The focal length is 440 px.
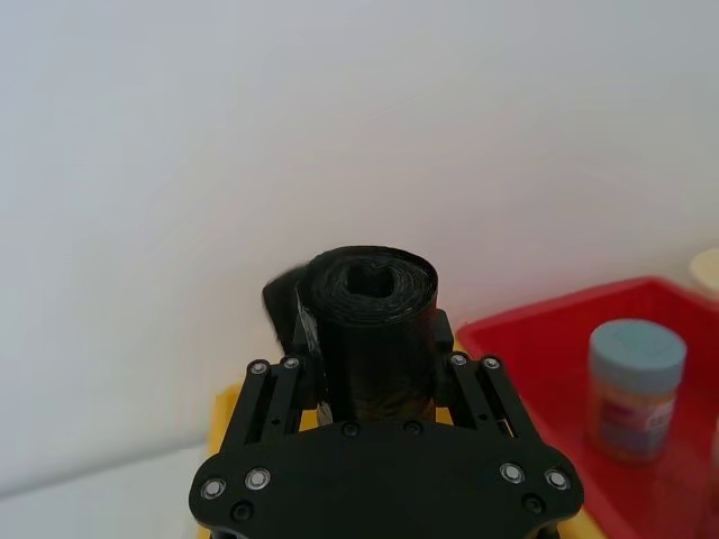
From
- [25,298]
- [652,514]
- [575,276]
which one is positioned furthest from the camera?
[575,276]

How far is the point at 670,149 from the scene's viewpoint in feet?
1.222

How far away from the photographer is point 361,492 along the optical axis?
0.314 feet

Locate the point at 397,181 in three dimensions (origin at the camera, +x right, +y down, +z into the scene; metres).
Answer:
(0.029, -0.067, 0.329)

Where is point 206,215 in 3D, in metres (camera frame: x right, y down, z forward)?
(-0.111, -0.041, 0.321)

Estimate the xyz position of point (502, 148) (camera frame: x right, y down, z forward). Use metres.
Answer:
(0.109, -0.093, 0.334)

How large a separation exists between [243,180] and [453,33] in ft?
0.577

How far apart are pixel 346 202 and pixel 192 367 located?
19.5 cm

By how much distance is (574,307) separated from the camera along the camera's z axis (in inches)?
14.42

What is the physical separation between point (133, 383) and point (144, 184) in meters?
0.174

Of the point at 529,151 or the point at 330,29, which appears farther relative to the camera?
the point at 529,151

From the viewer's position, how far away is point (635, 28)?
1.059 ft

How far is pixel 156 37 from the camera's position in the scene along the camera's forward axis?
27.7cm

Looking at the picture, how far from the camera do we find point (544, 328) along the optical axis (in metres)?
0.367

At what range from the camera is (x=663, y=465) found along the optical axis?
0.961 feet

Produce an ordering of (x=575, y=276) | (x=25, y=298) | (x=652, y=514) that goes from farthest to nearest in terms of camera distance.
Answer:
(x=575, y=276)
(x=25, y=298)
(x=652, y=514)

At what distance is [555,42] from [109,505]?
1.623 ft

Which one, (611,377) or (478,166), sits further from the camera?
(478,166)

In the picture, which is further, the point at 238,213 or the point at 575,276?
the point at 575,276

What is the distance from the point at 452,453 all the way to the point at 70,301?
33.0cm

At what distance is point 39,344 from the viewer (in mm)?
339

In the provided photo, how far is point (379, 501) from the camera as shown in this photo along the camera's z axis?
0.094 meters

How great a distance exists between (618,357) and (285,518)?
0.802ft
